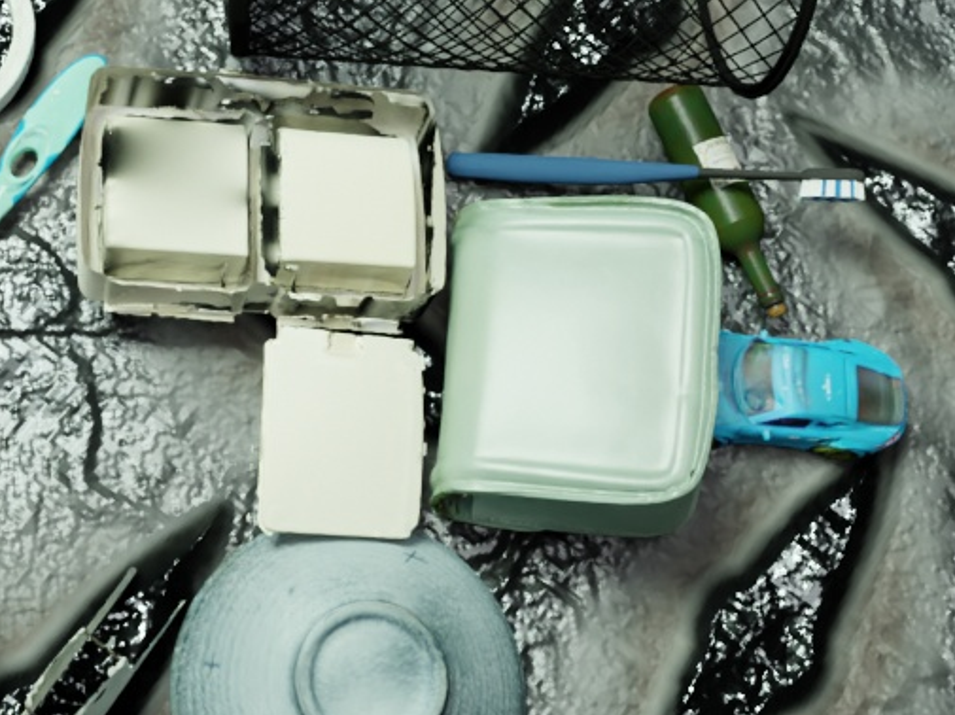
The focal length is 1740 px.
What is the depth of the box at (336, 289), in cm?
67.3
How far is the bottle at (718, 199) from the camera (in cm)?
72.5
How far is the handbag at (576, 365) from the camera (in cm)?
67.1
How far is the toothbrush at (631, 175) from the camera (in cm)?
71.1
